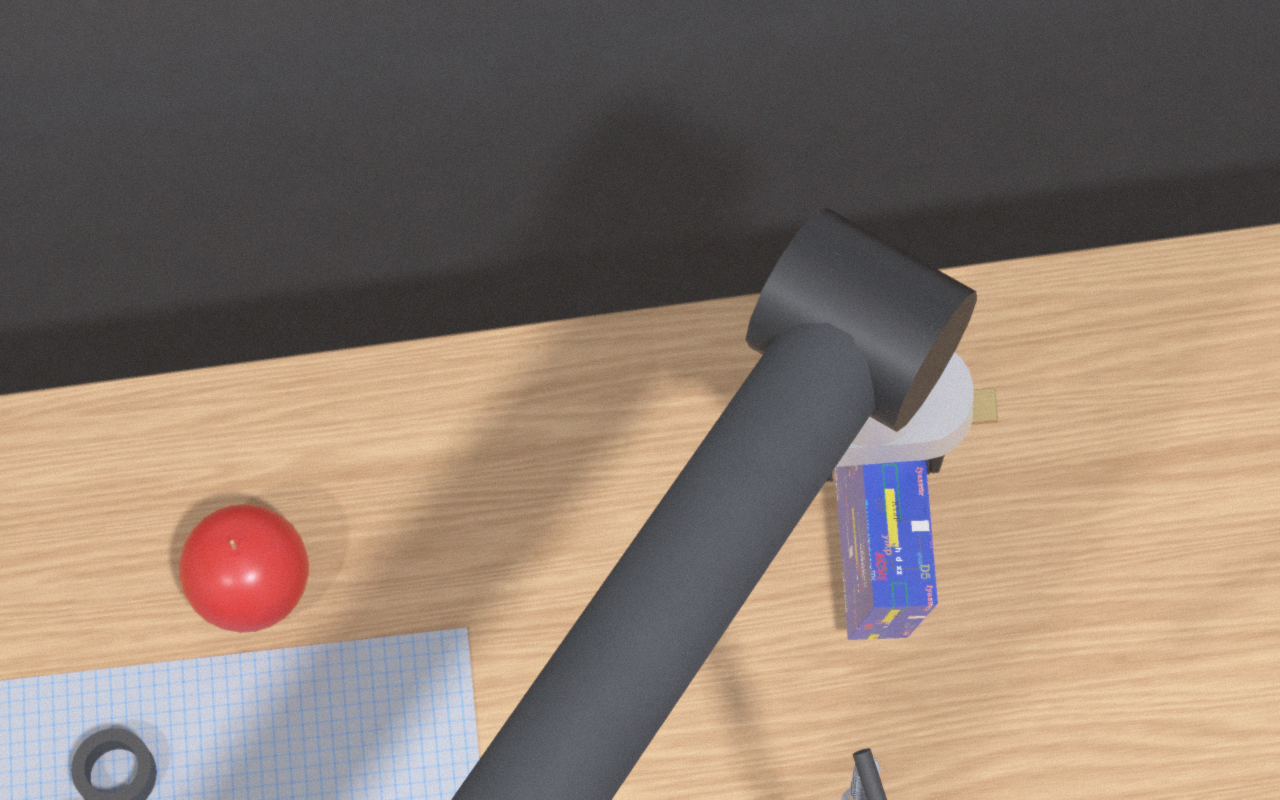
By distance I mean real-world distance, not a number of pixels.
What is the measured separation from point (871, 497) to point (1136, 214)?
2.509ft

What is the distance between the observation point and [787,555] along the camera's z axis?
1695 millimetres

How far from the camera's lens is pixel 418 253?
83.74 inches

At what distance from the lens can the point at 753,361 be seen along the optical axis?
5.729ft

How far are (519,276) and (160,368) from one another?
31.4cm

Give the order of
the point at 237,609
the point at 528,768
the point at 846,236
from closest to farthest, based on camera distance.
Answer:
1. the point at 528,768
2. the point at 846,236
3. the point at 237,609

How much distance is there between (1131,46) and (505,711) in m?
0.701

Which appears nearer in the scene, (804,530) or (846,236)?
(846,236)

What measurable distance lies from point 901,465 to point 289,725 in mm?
406

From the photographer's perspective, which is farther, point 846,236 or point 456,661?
point 456,661

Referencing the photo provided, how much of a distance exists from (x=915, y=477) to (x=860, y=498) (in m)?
0.034

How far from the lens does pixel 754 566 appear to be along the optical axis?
1.233 metres

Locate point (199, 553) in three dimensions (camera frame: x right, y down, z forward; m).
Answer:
(-0.263, 0.092, 1.632)

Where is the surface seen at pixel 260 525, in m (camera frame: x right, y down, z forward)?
(-0.227, 0.075, 1.638)

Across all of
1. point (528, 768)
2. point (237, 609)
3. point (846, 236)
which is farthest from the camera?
point (237, 609)

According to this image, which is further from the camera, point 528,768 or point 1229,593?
point 1229,593

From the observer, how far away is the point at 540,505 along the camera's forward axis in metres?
1.711

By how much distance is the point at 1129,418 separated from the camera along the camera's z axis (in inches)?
67.94

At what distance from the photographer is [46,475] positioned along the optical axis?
1.726 m

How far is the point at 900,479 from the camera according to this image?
1.563 m

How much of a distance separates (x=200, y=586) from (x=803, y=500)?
510mm

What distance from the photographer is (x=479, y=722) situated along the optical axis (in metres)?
1.657

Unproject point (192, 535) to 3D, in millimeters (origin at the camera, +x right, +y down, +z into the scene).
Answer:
(-269, 81, 1645)
